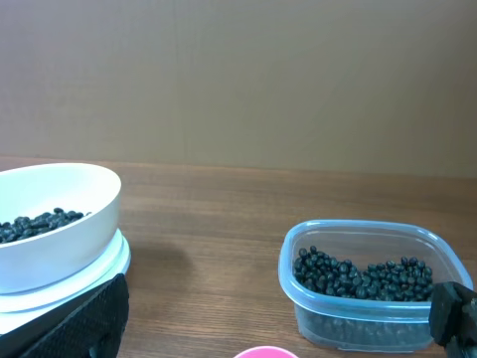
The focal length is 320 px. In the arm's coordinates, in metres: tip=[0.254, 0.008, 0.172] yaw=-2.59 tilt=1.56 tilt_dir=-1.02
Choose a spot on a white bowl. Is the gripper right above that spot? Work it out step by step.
White bowl: at (15, 267)
Where the gripper would land: below the picture
Error right in the picture ≈ -0.211 m
Error up in the picture ≈ 0.128 m
Picture right, in the arm's axes = (cos(yaw), sin(yaw)) = (cos(-2.59), sin(-2.59)) = (-0.852, -0.524)
Picture up, in the arm's axes = (-sin(yaw), cos(yaw)) = (0.524, -0.852)
Move = error right × picture right + error up × picture up = -0.211 × (-0.852, -0.524) + 0.128 × (0.524, -0.852) = (0.247, 0.002) m
Target = tip + move = (0.254, 0.008) + (0.247, 0.002) = (0.501, 0.010) m
Distance to move = √(0.247² + 0.002²) = 0.247 m
Lined up (within 0.02 m)? 0.247 ≥ 0.02, so no
